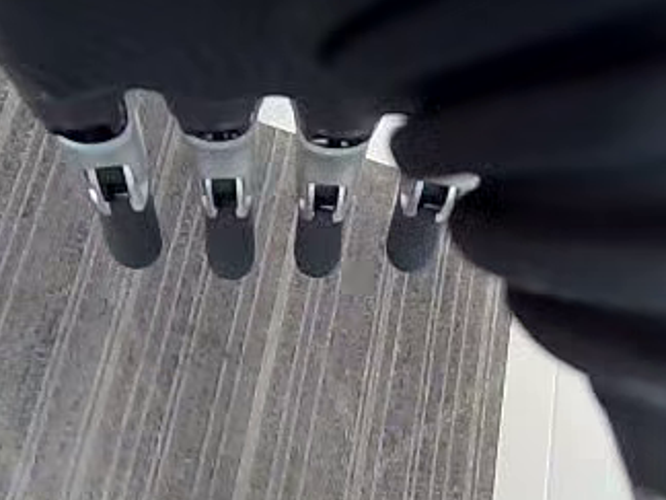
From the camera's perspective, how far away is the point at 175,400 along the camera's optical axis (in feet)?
1.893

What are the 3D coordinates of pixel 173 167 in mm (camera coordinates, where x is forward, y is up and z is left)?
(644, 84, 163)

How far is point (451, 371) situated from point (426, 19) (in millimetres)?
637

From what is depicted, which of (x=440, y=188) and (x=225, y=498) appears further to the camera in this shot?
(x=225, y=498)

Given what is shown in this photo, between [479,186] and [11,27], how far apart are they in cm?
6.5

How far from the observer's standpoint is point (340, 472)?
0.604 meters

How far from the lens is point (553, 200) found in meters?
0.073

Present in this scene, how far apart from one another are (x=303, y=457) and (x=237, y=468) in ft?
0.210

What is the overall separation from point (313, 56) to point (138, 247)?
0.368 feet

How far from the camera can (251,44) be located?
0.259 feet

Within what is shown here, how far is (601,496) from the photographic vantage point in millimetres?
495

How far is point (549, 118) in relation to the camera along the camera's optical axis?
0.215 ft

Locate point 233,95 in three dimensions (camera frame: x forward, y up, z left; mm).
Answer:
(93, 23, 15)

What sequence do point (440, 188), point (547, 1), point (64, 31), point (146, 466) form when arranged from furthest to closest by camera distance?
point (146, 466), point (440, 188), point (64, 31), point (547, 1)

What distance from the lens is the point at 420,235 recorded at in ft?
0.598

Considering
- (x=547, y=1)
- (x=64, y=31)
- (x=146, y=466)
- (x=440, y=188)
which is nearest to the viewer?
(x=547, y=1)

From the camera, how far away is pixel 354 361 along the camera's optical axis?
0.642m

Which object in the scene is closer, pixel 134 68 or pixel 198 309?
pixel 134 68

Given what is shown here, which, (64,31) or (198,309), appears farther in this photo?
(198,309)

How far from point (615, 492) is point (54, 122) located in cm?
50.0

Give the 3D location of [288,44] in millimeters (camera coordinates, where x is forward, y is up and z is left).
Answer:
(77, 25, 5)

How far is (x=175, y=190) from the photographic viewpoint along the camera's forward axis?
0.638 metres

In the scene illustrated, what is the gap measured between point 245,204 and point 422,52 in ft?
0.382
